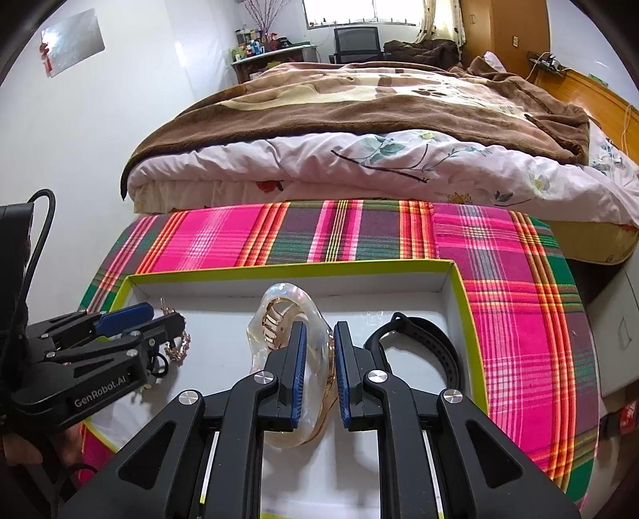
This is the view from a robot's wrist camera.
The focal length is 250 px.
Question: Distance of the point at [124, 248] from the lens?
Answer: Roughly 273 mm.

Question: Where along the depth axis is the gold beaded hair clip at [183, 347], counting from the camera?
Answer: Roughly 165 mm.

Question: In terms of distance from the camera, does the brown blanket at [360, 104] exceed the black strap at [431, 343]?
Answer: Yes.

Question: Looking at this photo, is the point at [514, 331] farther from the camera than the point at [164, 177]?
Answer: No.

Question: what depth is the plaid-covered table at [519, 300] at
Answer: Roughly 147 mm.

